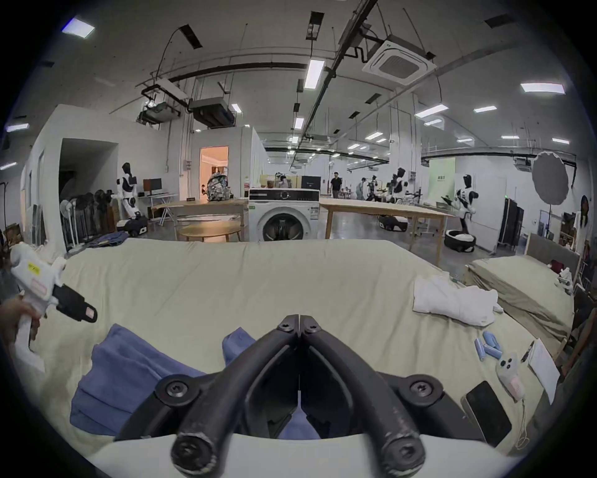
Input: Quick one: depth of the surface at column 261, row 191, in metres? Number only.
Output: 1.377
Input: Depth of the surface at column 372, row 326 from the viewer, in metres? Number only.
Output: 0.361
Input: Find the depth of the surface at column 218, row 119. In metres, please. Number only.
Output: 4.489
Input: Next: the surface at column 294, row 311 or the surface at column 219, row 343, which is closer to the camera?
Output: surface at column 219, row 343
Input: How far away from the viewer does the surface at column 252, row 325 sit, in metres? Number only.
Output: 0.362
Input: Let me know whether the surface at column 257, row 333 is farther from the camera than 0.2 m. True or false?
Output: true
